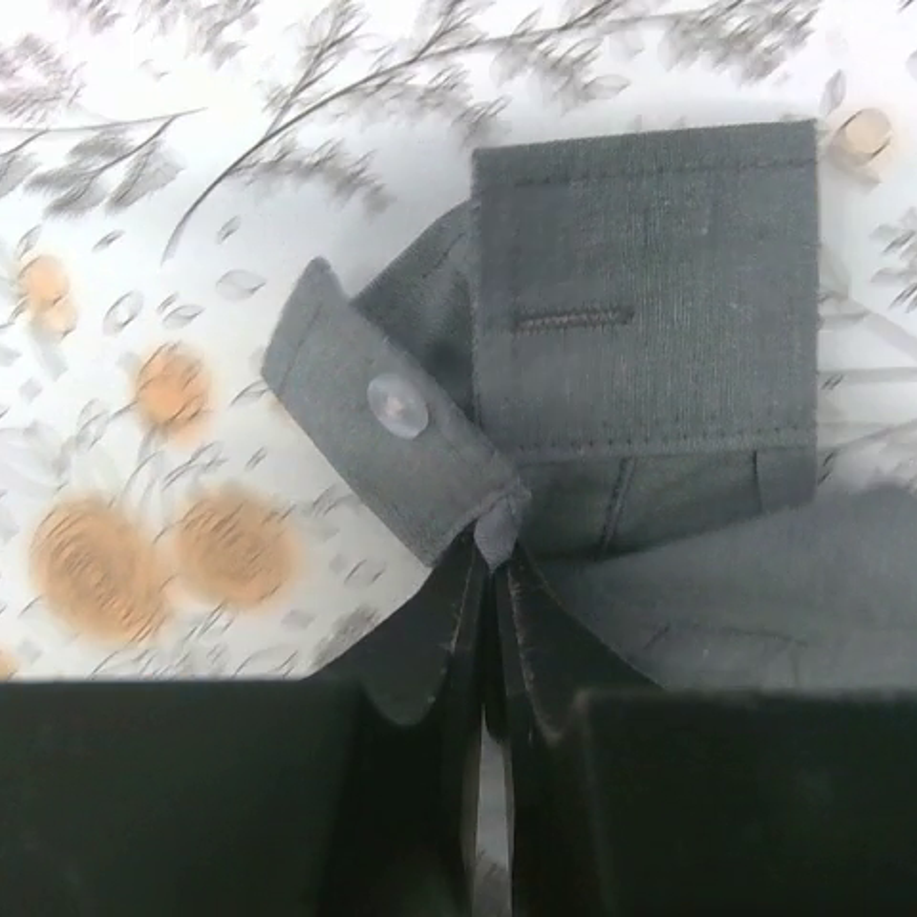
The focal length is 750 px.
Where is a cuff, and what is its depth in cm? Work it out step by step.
Position in the image: (400, 440)
Edge pixels: (282, 314), (506, 557)
Size in pixels = sqrt((506 - 282)**2 + (557 - 314)**2) = 330 px
Physical size ~ 6.2 cm
Depth = focal length * physical size / size in pixels = 750 * 6.2 / 330 = 14.1 cm
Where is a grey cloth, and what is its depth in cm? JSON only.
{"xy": [602, 323], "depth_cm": 12.7}
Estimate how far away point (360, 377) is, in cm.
13.3
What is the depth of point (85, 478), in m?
0.180
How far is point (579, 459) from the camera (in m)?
0.132
